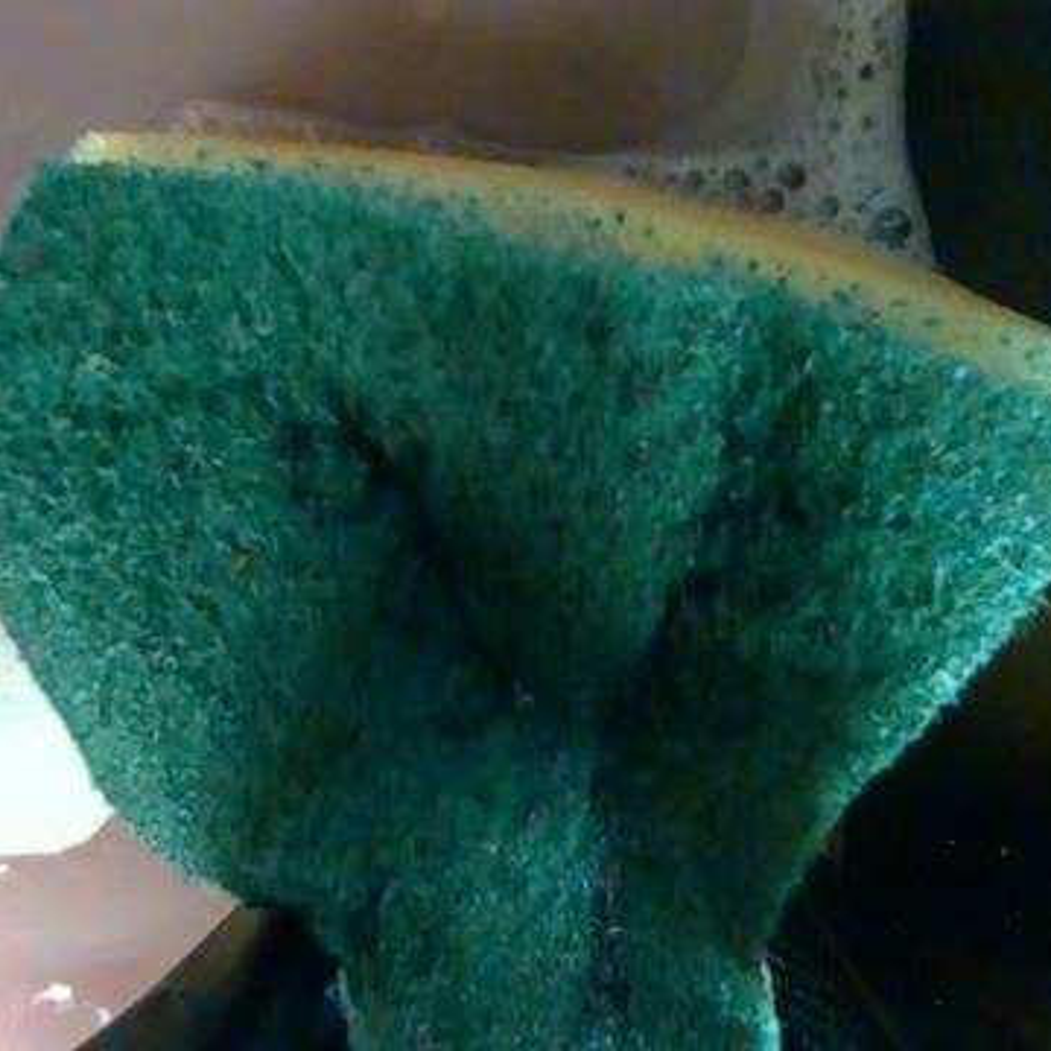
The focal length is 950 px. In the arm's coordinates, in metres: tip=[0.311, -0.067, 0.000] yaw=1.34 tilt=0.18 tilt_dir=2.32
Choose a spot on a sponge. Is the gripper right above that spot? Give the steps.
Sponge: at (529, 497)
Where the gripper would land: (553, 863)
Offset right in the picture ≈ -0.003 m
Offset up in the picture ≈ 0.043 m
Picture right, in the arm's axes = (cos(yaw), sin(yaw)) = (cos(1.34), sin(1.34)) = (0.229, 0.973)
Picture up, in the arm's axes = (-sin(yaw), cos(yaw)) = (-0.973, 0.229)
Move = offset right × picture right + offset up × picture up = -0.003 × (0.229, 0.973) + 0.043 × (-0.973, 0.229) = (-0.043, 0.007) m
New position = tip + move = (0.311, -0.067) + (-0.043, 0.007) = (0.268, -0.060) m
Length of the move = √((-0.043)² + 0.007²) = 0.044 m
Lined up (within 0.02 m)? 0.044 ≥ 0.02, so no
